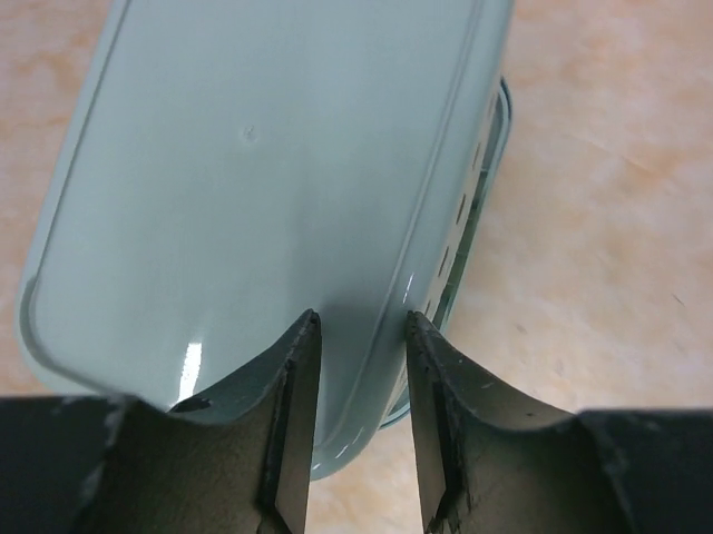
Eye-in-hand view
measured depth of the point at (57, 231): 6.9 in.
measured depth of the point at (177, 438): 1.7 in.
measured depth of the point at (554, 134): 12.1 in.
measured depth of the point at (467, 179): 5.7 in.
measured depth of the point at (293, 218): 5.9 in.
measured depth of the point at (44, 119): 14.5 in.
